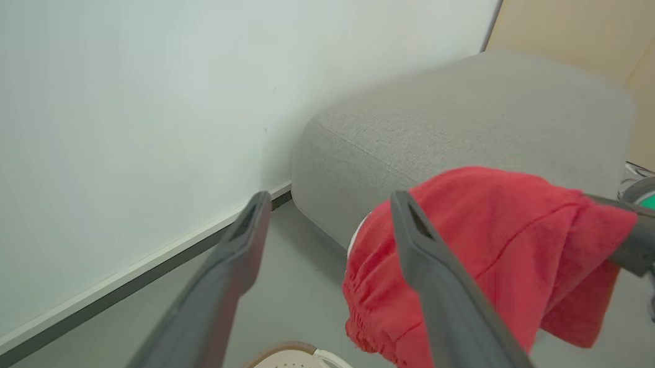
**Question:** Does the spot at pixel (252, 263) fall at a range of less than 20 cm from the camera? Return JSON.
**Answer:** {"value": true}

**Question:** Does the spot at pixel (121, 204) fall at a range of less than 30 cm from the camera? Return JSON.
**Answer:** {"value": false}

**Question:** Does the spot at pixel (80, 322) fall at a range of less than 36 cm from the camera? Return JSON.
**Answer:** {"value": false}

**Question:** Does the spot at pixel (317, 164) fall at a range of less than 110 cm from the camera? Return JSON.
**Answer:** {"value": true}

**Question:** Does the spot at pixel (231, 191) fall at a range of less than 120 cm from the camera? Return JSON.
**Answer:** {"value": true}

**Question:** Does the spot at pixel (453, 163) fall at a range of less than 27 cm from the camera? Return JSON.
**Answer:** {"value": false}

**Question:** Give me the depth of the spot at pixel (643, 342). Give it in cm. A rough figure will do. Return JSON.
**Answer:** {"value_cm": 62}

